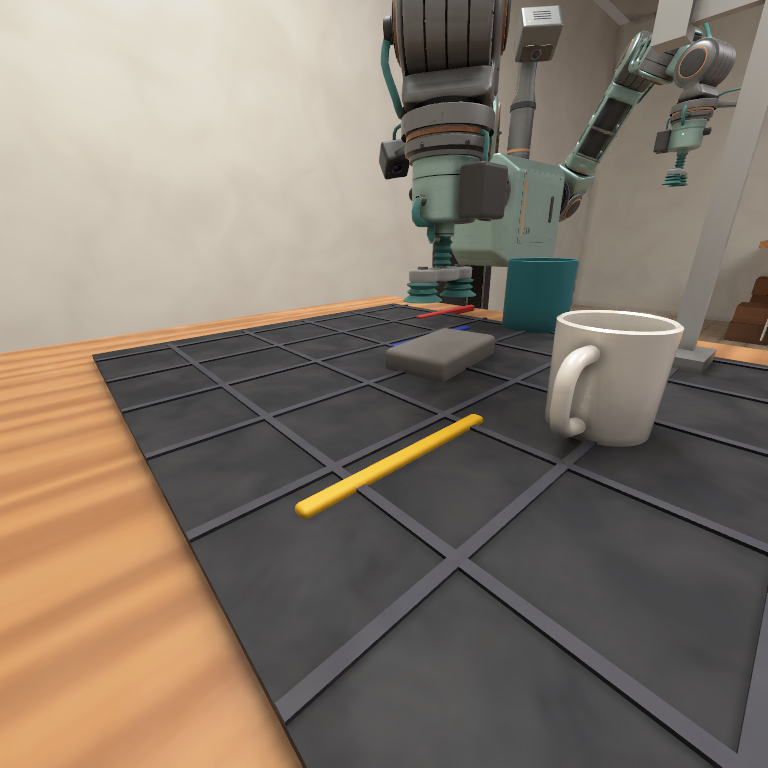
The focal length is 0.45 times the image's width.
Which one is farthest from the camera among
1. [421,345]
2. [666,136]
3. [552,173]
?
[552,173]

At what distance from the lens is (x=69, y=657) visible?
0.128m

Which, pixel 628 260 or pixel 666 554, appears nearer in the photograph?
pixel 666 554

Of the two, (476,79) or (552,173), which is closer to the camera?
(476,79)

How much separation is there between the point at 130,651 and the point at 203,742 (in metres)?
0.045

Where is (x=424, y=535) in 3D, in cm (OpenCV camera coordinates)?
(1.8, 6.8, 16.5)

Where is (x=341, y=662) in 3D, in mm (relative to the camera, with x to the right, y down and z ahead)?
(-13, 88, 116)

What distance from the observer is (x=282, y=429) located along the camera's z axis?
0.259 metres

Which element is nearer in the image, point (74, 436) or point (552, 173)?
point (74, 436)

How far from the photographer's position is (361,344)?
468 millimetres

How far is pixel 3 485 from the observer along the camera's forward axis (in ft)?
0.720

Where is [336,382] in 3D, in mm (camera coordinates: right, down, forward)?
(-45, -1, 347)

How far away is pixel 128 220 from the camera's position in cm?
167.4

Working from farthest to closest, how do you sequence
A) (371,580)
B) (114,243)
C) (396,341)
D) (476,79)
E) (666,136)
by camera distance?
(114,243)
(666,136)
(396,341)
(476,79)
(371,580)

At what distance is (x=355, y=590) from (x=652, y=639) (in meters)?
0.103

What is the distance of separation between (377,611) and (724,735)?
101 mm

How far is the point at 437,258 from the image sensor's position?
0.309 m

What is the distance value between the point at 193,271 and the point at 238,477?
2.019m

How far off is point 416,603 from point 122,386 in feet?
1.126

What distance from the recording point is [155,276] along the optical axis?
1800 millimetres

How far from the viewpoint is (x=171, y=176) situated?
68.36 inches

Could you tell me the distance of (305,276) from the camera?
91.68 inches

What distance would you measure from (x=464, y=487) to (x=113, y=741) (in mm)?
160
